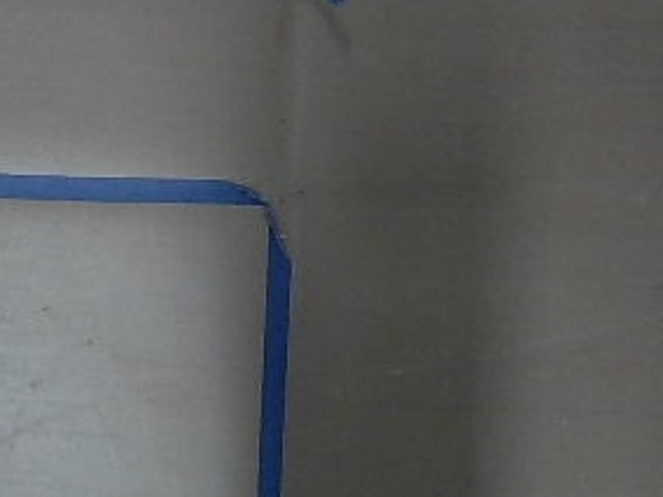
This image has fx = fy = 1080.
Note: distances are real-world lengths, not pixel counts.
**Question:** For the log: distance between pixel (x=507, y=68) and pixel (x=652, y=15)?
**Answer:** 6.1cm

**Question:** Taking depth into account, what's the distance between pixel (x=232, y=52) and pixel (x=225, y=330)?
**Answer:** 11.3cm

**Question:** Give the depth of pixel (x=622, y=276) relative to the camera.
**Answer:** 45.8cm

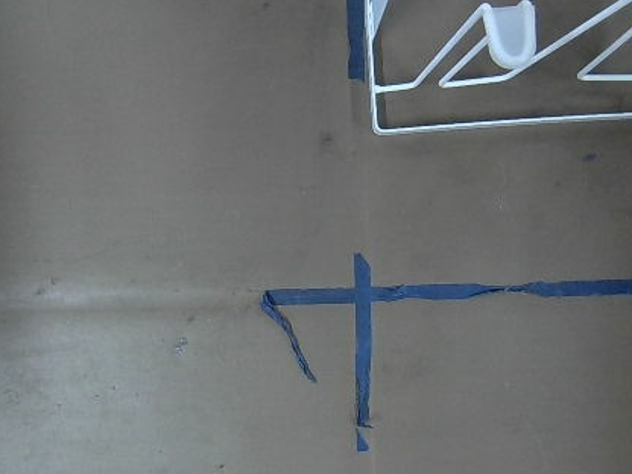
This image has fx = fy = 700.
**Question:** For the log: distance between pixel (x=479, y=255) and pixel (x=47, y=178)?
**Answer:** 27.9cm

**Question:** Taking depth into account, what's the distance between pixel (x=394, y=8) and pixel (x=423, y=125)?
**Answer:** 7.5cm

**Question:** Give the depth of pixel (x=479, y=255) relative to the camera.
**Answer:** 45.1cm

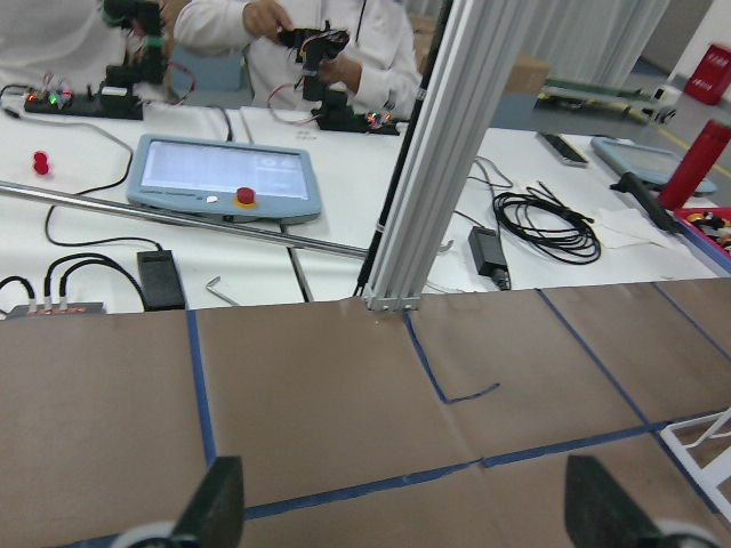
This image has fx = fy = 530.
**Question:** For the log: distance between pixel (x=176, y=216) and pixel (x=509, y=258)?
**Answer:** 53.7cm

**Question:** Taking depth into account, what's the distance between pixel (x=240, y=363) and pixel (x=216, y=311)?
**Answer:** 7.2cm

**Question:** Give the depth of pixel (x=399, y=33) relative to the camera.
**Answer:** 121.7cm

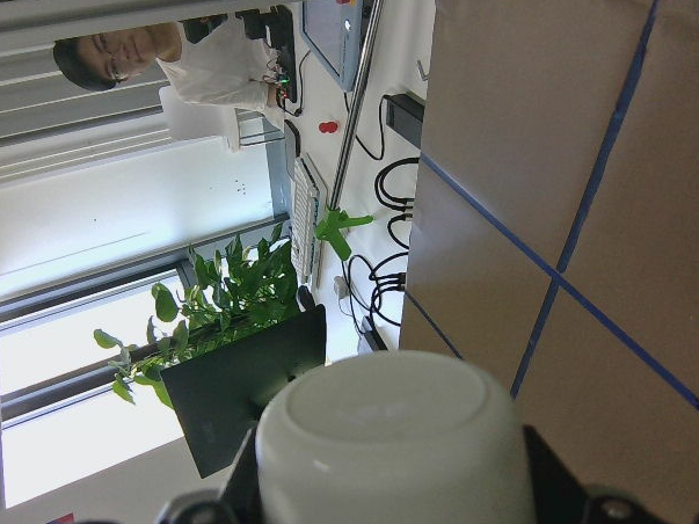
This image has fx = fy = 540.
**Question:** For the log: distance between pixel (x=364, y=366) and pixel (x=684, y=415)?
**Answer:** 40.8cm

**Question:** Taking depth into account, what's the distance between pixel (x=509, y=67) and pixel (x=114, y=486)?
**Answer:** 258.5cm

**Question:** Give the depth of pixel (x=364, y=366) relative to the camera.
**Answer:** 13.0cm

